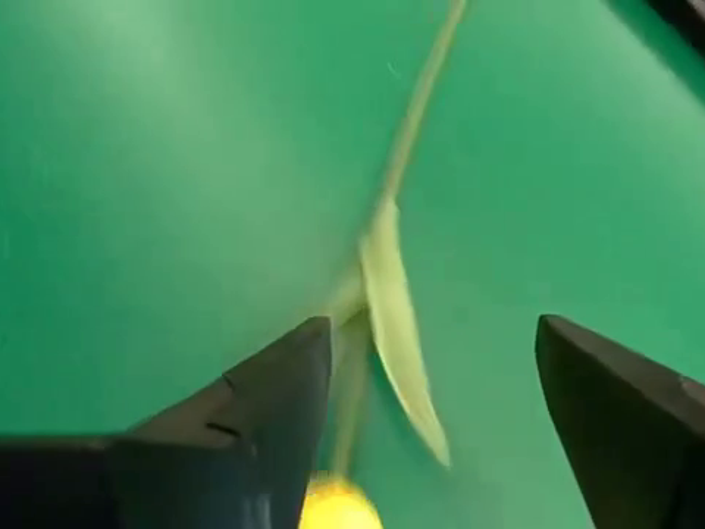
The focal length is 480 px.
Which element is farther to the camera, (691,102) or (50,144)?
(691,102)

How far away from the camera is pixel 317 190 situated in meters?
0.225

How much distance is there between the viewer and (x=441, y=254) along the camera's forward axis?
0.219 meters

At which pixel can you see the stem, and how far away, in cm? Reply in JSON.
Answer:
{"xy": [423, 384], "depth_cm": 19.9}

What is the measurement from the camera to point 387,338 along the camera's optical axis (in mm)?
204

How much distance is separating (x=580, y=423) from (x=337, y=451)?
4.88 inches

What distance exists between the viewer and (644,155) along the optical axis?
0.811ft

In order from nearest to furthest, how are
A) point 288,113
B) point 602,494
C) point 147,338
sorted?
point 602,494 < point 147,338 < point 288,113

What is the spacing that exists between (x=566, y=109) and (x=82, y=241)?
0.247 meters

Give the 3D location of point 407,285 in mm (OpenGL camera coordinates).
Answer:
(25, -9, -213)

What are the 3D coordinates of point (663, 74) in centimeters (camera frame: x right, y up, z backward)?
(18.4, 11.2, -26.6)

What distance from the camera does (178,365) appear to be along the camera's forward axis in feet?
0.642

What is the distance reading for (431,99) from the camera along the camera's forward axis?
24.7 cm

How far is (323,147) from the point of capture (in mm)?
232

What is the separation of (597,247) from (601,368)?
0.563ft

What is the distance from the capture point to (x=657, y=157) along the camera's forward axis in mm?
247

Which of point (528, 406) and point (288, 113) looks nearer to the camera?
point (528, 406)

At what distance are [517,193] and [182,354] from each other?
17.1 centimetres
